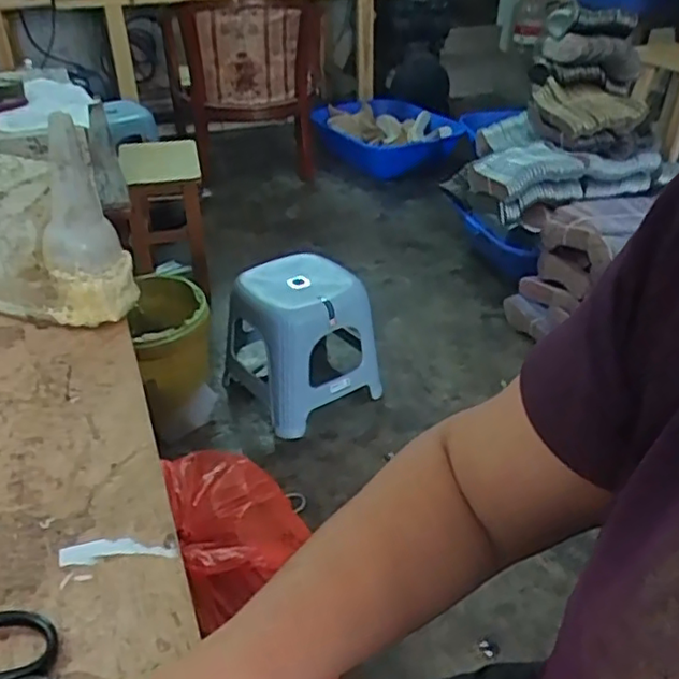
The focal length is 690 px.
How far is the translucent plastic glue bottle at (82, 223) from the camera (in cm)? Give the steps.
Endpoints: (66, 114), (97, 326)
Real span ≈ 19.9 cm
Span in the image = √((97 - 66)² + (326 - 114)²) = 214 px
Distance = focal length · real span / span in the image = 690 · 19.9 / 214 = 64.2 cm
